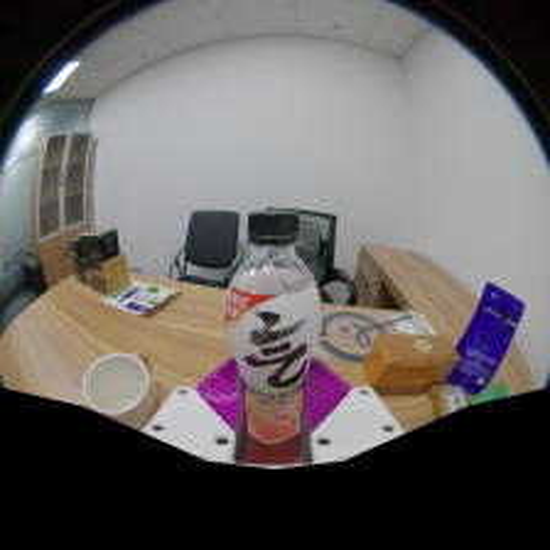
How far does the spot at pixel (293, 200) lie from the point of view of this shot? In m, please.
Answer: 1.48m.
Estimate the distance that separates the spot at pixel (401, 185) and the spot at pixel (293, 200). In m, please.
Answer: 0.85m.
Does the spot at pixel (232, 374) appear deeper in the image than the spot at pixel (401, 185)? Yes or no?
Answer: No.
